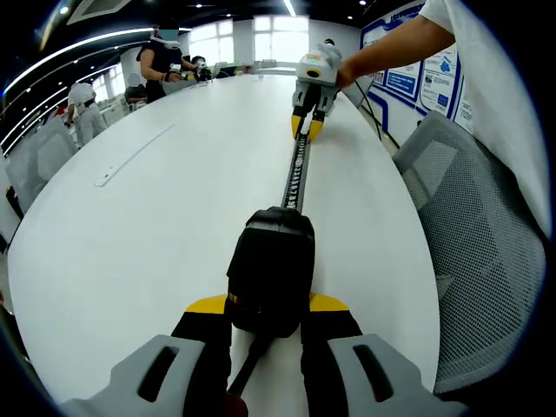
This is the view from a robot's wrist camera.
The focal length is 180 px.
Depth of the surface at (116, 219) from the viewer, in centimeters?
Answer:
20.7 cm
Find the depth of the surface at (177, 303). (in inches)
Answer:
5.6 in
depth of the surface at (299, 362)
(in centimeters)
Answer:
11.1 cm
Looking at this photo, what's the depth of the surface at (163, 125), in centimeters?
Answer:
47.2 cm
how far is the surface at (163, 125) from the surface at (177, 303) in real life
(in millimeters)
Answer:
562 mm
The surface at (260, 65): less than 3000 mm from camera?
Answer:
no
